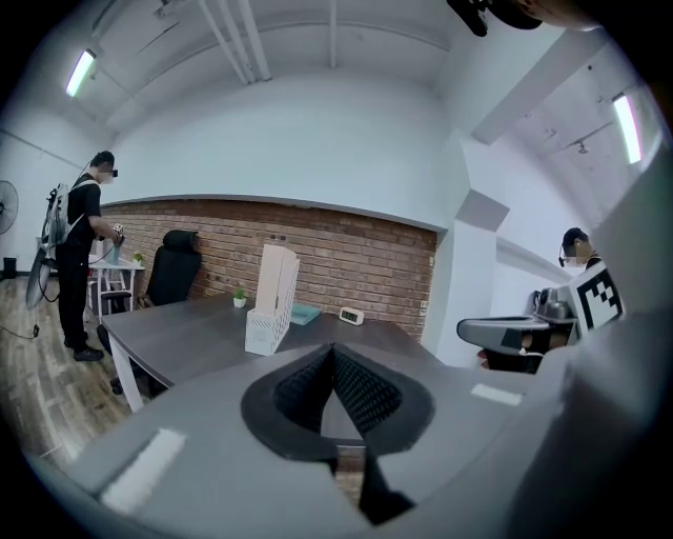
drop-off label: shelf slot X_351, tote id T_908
**Which object has the greater depth, the spot at pixel (362,320) or the spot at pixel (195,220)?**
Given the spot at pixel (362,320) and the spot at pixel (195,220), the farther one from the lens is the spot at pixel (195,220).

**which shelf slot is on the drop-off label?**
X_351

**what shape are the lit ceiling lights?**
long, thin bars

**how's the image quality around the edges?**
the edges are warped by the fisheye lens and fade to black in the corners.

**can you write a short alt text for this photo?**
a fisheye view from a gripper facing a dark desk in a room with a low brick wall and people standing off to the sides.

**Is the point at (270,300) in front of the spot at pixel (343,120), as seen from the camera? Return a boolean.**
True

